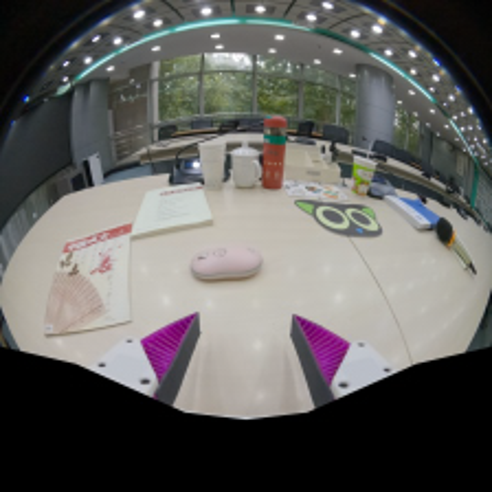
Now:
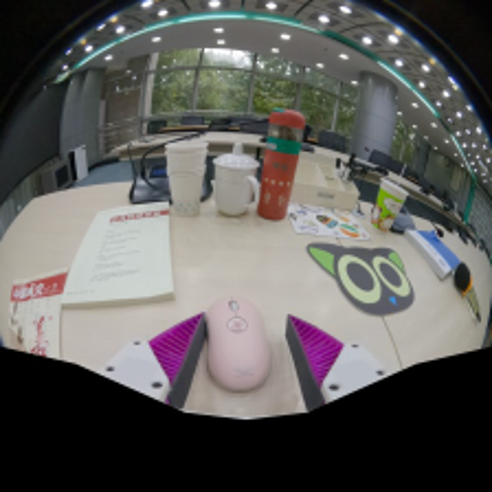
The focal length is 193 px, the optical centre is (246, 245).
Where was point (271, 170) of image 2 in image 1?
[268, 156]
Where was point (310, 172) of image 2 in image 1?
[301, 157]
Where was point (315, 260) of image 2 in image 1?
[299, 207]
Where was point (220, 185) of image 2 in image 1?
[236, 168]
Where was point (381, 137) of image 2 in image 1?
[382, 126]
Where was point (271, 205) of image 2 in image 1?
[270, 179]
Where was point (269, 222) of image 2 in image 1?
[270, 191]
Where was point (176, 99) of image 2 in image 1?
[182, 104]
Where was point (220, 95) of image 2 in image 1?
[225, 97]
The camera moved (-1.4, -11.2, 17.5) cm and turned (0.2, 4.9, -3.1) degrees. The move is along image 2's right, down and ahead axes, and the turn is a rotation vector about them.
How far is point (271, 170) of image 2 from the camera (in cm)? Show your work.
In image 1: (268, 156)
Lens distortion: too large to triangulate
Depth ≈ 33.1 cm
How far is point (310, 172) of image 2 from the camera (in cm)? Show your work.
In image 1: (301, 157)
Lens distortion: too large to triangulate
Depth ≈ 49.3 cm
